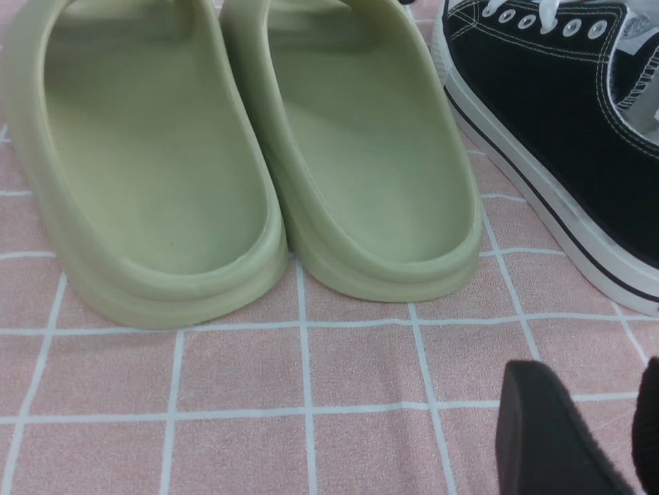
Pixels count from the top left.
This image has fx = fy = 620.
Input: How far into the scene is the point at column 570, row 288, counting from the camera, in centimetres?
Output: 28.4 cm
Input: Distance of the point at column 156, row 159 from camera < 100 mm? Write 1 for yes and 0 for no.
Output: 0
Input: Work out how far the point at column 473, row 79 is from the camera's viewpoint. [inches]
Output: 14.0 in
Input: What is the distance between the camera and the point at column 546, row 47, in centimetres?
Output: 30.9 cm
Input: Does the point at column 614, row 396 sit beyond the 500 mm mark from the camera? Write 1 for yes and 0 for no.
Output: 0
